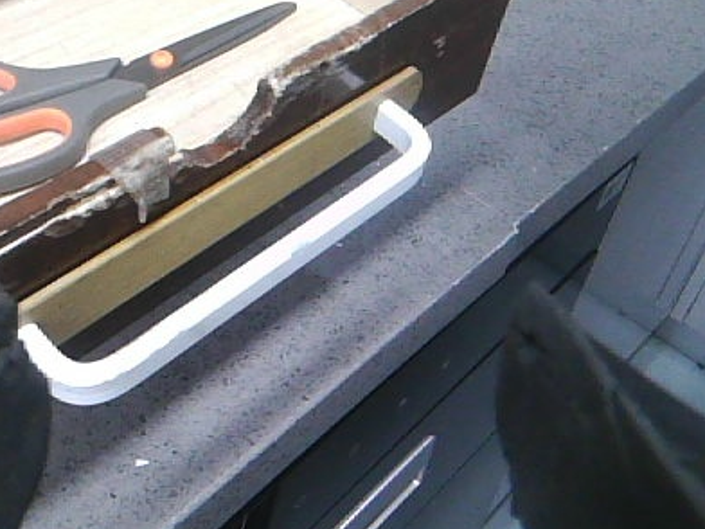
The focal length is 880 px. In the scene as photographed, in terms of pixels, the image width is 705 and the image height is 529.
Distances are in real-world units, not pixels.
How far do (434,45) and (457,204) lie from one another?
177 mm

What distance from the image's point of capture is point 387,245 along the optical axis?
1.580ft

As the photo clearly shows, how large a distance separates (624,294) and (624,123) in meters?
0.716

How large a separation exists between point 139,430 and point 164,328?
15.5cm

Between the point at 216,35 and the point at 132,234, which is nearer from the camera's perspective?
the point at 132,234

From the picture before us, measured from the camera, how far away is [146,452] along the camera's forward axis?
39.2 cm

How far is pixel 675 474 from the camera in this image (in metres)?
0.080

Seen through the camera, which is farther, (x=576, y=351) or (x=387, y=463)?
(x=387, y=463)

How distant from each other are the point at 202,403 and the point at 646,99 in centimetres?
35.2

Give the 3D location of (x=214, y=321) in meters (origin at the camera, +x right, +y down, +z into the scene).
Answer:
(-0.042, 0.017, 0.270)

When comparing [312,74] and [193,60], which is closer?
[312,74]

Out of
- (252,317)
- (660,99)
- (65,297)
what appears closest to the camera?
(65,297)

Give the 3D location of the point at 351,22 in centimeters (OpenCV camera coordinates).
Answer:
(0.0, -11.5, 41.2)

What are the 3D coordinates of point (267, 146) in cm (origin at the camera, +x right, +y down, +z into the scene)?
(-2.9, -4.0, 29.4)

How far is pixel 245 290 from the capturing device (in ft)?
0.895

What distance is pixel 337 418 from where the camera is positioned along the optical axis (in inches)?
17.63

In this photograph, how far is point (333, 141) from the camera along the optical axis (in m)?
0.319

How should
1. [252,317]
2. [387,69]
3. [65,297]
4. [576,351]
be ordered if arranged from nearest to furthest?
[576,351]
[65,297]
[387,69]
[252,317]

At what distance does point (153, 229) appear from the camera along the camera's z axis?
0.270m

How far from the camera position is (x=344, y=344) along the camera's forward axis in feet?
1.440

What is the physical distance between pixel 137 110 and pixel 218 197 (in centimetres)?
10.1

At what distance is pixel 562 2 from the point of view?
648 millimetres

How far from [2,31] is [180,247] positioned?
171mm
